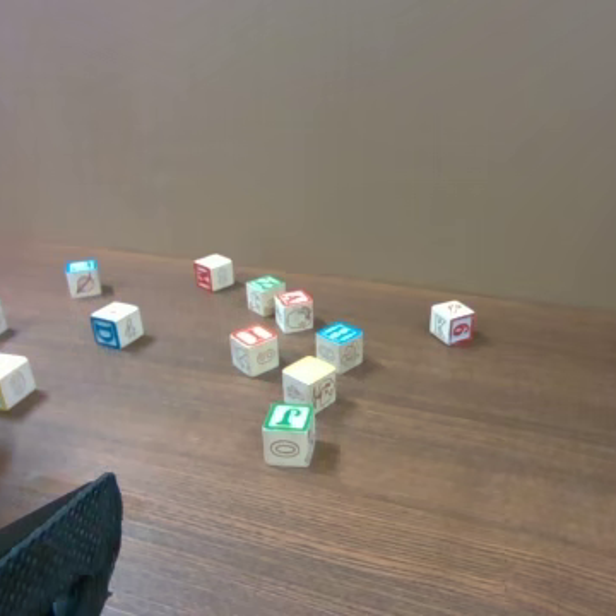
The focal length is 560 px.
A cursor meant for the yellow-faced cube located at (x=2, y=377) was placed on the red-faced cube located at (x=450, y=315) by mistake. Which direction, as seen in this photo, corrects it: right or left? Left.
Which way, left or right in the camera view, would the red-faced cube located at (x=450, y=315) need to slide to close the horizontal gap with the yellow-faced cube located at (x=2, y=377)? Left.
